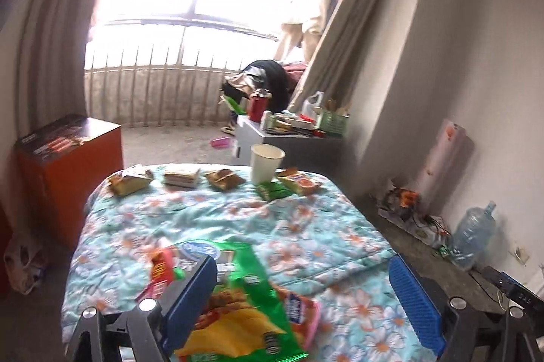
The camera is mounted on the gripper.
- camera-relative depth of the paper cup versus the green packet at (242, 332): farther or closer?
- Farther.
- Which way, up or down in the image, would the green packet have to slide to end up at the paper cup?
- Up.
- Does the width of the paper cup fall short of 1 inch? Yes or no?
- No.
